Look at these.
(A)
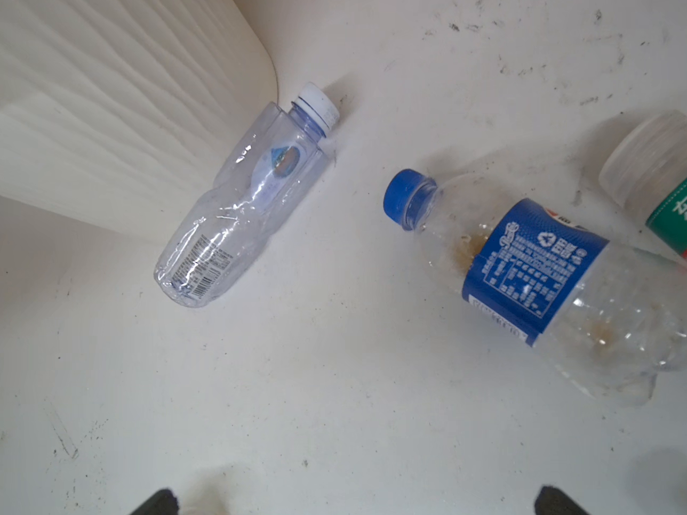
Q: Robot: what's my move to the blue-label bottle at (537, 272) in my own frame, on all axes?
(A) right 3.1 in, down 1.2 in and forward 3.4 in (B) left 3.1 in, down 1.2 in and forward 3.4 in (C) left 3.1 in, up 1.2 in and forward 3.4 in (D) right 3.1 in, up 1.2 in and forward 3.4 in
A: (D)
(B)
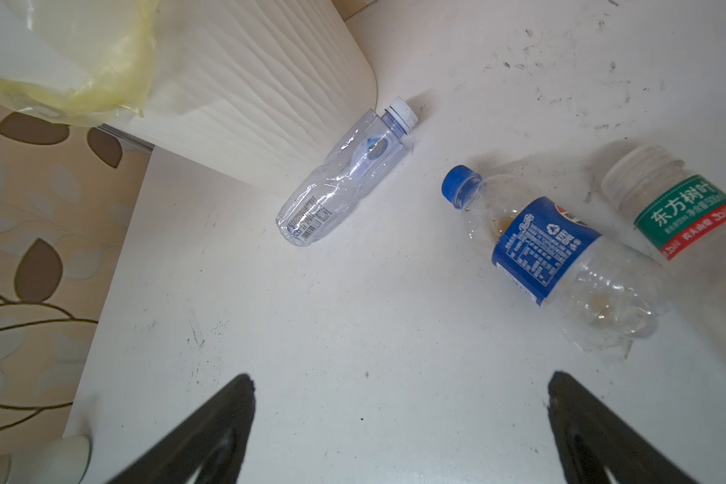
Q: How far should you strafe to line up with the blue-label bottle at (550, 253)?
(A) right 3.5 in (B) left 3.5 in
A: (A)
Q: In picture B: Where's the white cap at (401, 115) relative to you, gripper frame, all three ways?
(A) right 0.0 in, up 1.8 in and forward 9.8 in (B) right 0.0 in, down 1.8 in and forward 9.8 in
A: (A)
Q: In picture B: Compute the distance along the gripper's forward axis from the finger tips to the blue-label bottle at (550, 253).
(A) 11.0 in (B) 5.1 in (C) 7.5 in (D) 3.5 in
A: (D)
